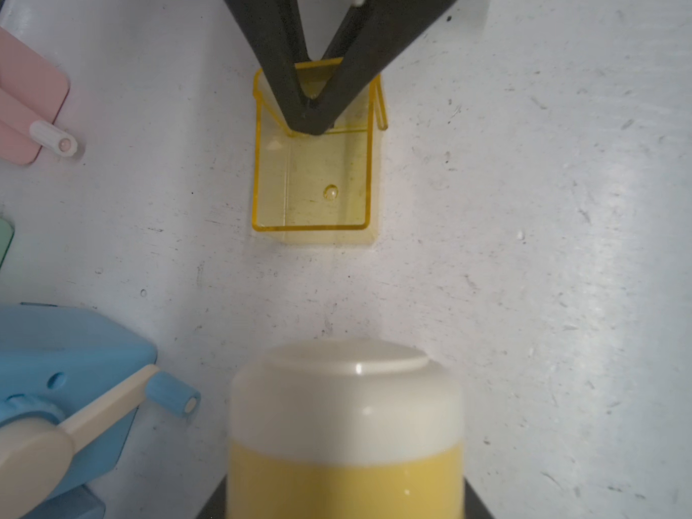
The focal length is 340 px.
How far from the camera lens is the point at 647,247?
131 millimetres

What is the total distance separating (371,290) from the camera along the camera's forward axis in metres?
0.143

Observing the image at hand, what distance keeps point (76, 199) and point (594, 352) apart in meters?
0.248

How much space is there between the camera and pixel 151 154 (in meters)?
0.170

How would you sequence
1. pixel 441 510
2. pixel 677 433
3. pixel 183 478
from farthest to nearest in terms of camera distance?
pixel 183 478 > pixel 677 433 > pixel 441 510

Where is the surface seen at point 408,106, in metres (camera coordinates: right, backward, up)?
(0.027, -0.151, 0.062)

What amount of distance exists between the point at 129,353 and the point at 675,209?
0.707 ft

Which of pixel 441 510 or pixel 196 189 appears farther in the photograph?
pixel 196 189

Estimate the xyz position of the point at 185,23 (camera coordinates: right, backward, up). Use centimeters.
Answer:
(-8.7, -17.7, 12.0)

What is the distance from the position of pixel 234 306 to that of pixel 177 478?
76 mm

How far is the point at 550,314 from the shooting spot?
0.133 metres

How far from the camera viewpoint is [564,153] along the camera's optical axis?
13.9cm

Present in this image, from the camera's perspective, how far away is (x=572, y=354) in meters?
0.130

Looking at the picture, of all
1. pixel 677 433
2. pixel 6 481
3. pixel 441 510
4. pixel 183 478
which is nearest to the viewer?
pixel 441 510

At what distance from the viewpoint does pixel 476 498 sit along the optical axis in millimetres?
77

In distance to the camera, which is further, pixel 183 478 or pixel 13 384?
pixel 183 478

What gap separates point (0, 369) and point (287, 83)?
12.5 centimetres

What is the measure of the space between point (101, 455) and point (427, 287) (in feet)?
0.504

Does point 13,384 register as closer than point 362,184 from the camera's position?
Yes

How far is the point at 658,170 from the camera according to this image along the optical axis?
0.440ft

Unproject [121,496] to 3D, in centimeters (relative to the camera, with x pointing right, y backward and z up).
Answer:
(-10.5, -14.8, -10.3)

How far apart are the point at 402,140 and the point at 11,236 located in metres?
0.218

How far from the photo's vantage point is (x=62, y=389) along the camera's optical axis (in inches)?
4.29
